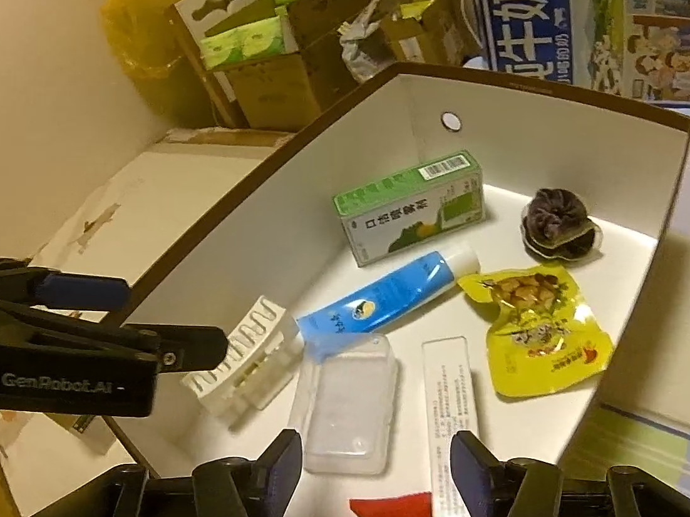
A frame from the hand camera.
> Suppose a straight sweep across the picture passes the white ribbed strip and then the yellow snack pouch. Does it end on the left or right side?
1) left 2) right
2
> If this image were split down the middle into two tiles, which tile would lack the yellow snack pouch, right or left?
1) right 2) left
2
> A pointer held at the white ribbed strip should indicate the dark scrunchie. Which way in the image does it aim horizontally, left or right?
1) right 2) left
1
